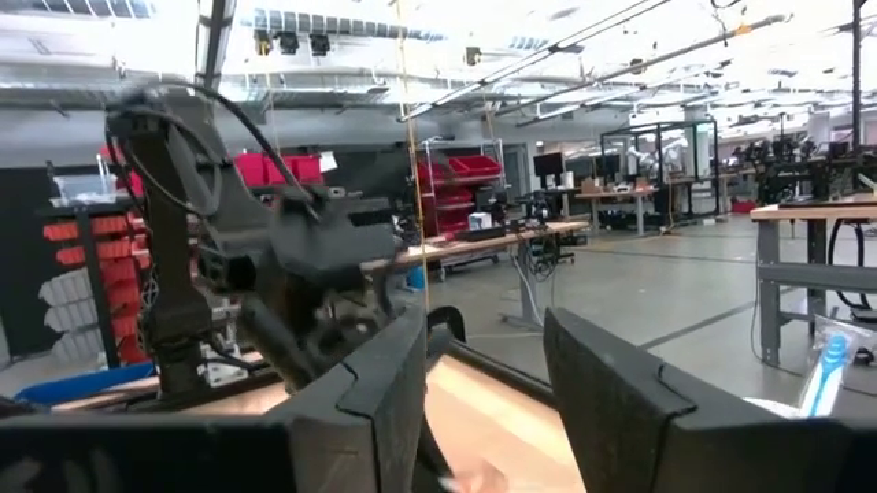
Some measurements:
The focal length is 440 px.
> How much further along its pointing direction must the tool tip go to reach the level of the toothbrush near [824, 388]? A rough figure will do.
13 cm
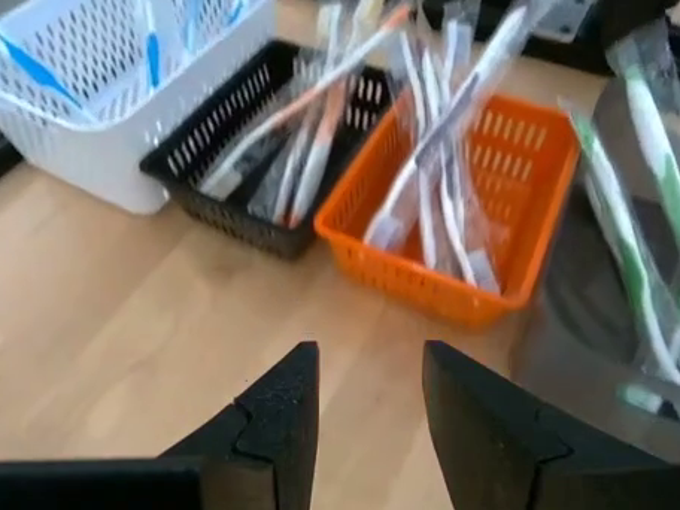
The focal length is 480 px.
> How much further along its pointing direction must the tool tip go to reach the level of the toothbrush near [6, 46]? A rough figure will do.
24 cm
